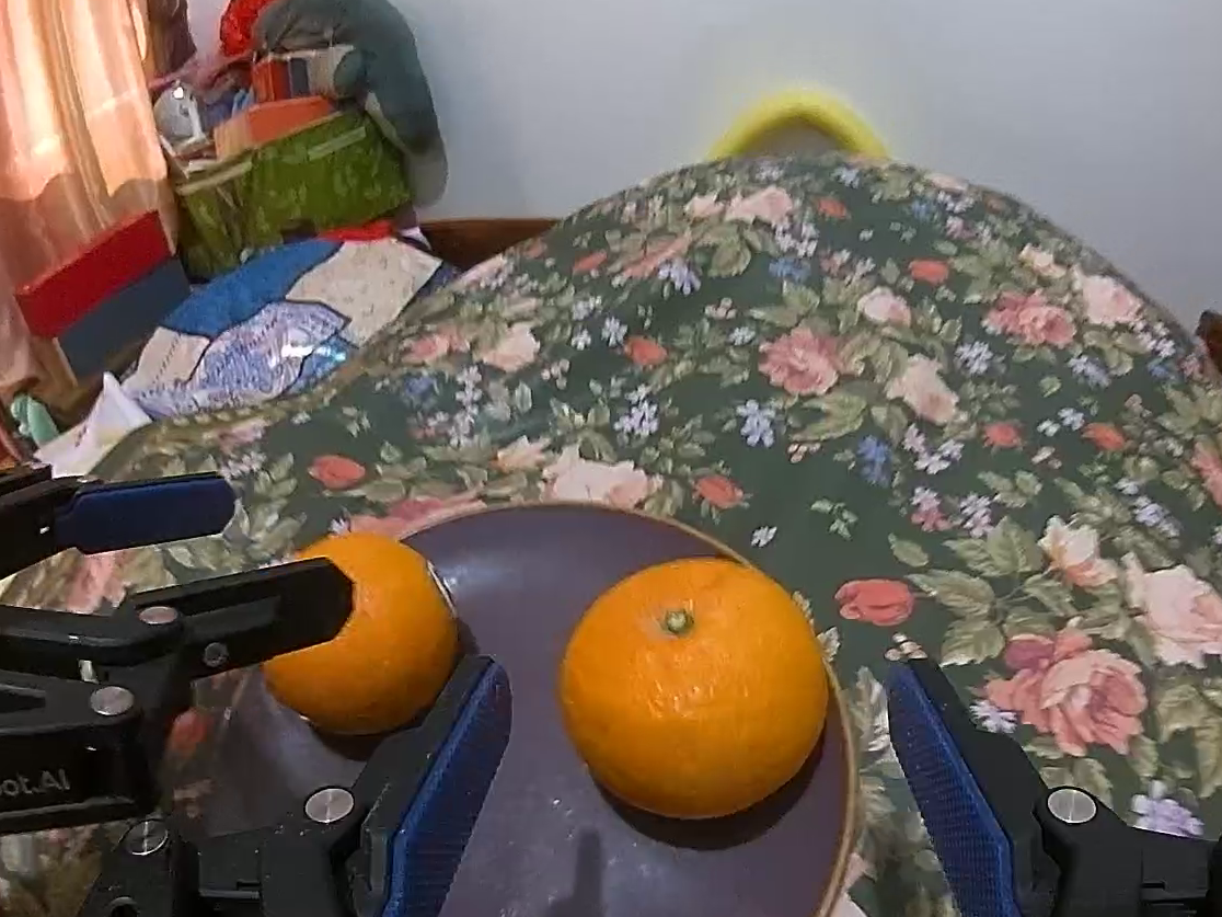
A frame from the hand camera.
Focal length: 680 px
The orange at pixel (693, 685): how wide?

Approx. 6.4 centimetres.

